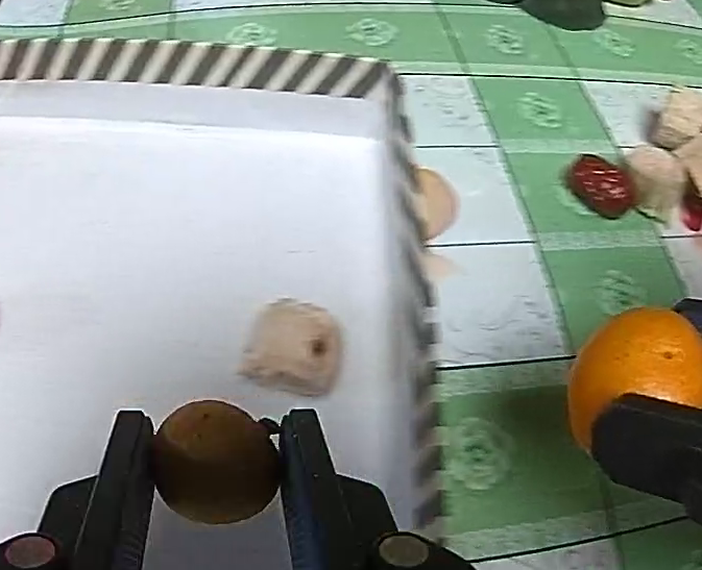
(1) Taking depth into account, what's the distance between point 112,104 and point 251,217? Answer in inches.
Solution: Approximately 2.9 inches
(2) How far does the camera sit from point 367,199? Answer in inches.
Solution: Approximately 9.0 inches
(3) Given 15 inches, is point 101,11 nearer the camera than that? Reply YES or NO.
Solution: YES
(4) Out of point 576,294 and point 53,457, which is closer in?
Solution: Point 53,457
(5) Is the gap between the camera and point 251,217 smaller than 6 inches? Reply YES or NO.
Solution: NO
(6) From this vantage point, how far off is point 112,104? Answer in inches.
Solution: Approximately 9.0 inches
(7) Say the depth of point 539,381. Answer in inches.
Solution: Approximately 7.9 inches
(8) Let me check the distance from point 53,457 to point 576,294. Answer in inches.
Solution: Approximately 7.0 inches
